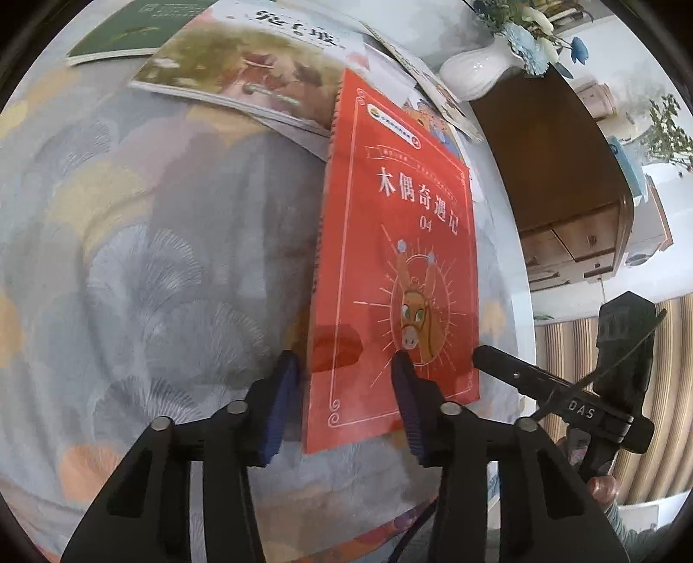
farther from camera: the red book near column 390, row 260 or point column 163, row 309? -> red book near column 390, row 260
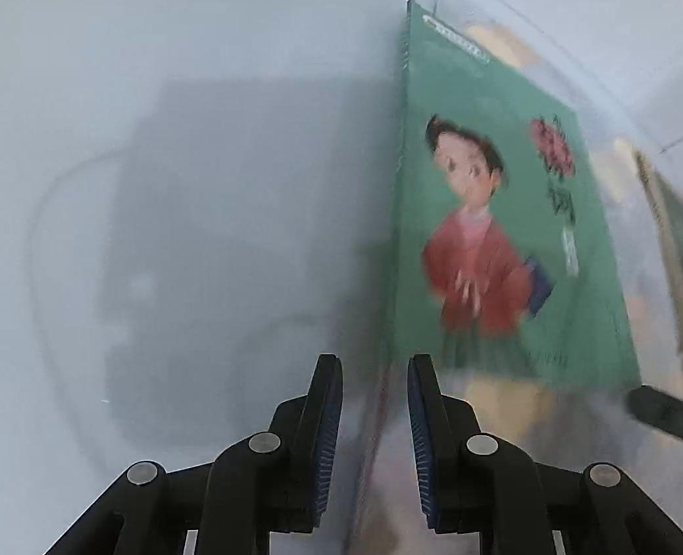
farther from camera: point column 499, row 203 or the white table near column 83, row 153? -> point column 499, row 203
